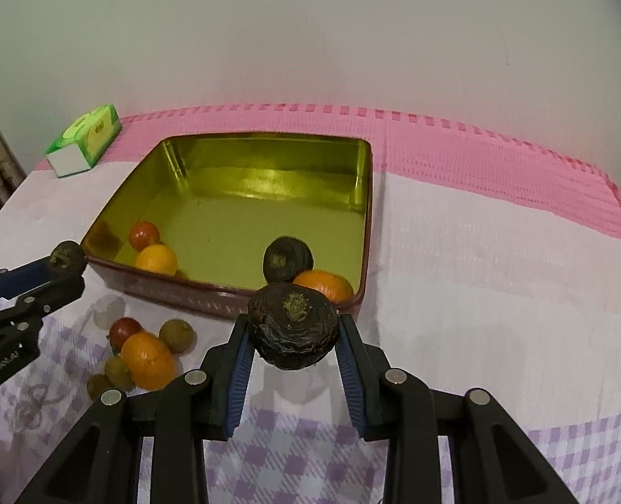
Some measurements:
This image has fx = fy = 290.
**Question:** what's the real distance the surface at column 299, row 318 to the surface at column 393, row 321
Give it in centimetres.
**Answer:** Measured point to point, the surface at column 299, row 318 and the surface at column 393, row 321 are 11.4 cm apart.

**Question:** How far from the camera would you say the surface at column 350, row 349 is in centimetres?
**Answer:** The surface at column 350, row 349 lies at roughly 9.6 cm from the camera.

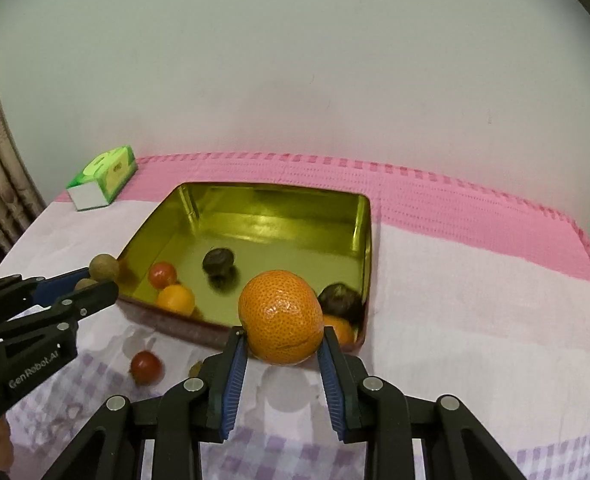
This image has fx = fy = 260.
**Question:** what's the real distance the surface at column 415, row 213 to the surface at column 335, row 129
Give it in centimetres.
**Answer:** Measured point to point, the surface at column 415, row 213 and the surface at column 335, row 129 are 18.6 cm apart.

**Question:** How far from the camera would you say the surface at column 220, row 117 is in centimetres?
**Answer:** The surface at column 220, row 117 lies at roughly 42.9 cm from the camera.

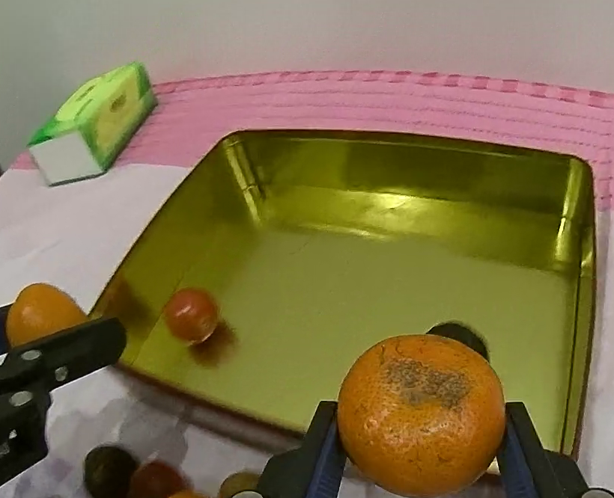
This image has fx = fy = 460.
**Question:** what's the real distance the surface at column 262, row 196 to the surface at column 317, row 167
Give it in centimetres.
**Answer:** Measured point to point, the surface at column 262, row 196 and the surface at column 317, row 167 are 5.1 cm apart.

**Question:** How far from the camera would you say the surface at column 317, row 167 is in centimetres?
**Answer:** The surface at column 317, row 167 lies at roughly 30.3 cm from the camera.

